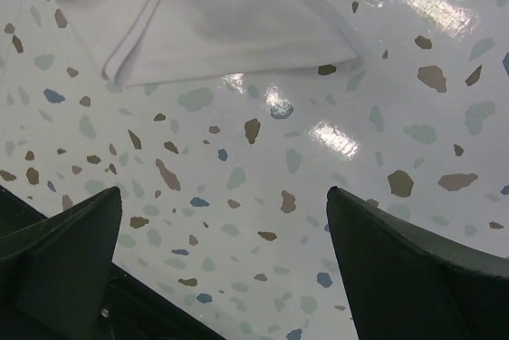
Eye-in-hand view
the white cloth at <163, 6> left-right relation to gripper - Left
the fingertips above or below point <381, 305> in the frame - Above
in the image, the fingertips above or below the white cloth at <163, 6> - Below
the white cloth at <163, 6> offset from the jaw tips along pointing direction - 149 millimeters
